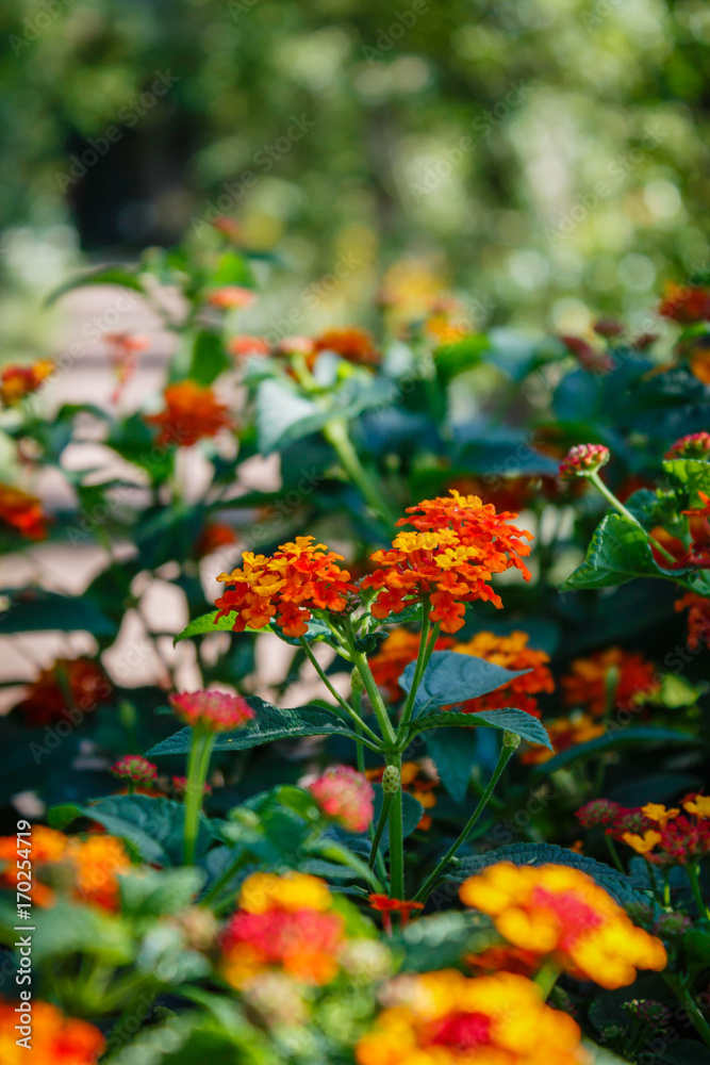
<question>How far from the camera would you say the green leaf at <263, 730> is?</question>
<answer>12.6 in.</answer>
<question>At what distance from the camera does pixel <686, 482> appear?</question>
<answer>13.8 in.</answer>
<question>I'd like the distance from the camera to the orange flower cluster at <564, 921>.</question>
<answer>9.7 in.</answer>
